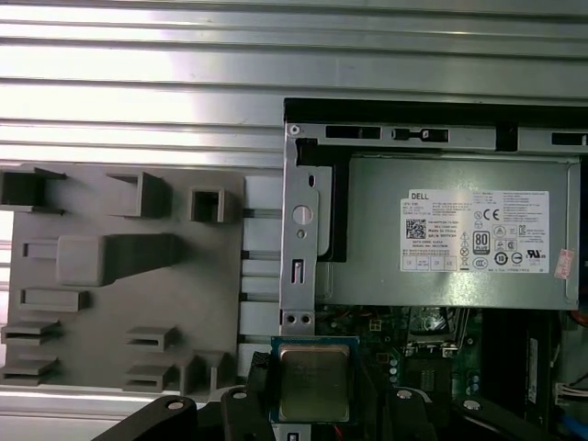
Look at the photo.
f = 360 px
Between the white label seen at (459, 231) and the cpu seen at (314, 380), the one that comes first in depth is the cpu.
